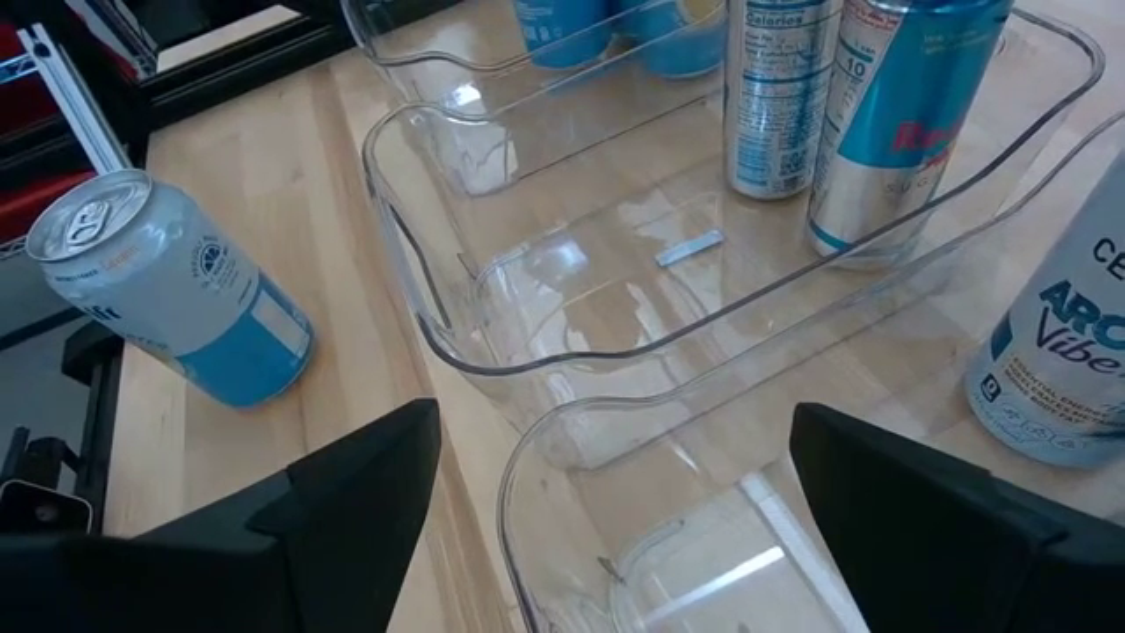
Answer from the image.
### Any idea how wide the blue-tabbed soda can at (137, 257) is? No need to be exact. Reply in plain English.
roughly 6 cm

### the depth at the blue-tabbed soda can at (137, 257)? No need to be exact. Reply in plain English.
It's 24 cm away.

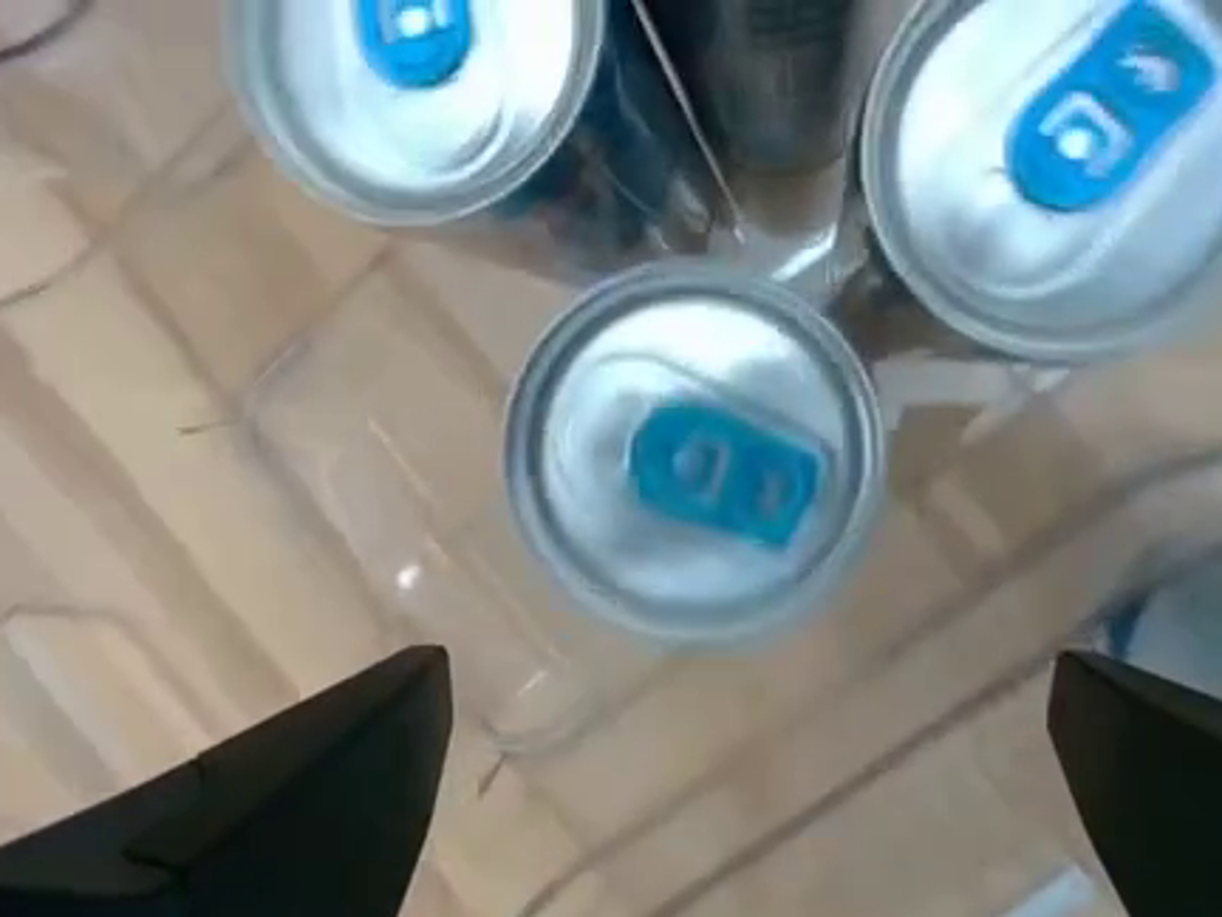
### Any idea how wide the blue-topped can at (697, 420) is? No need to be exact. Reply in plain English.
roughly 6 cm

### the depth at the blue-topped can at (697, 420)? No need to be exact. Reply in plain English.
It's 15 cm away.

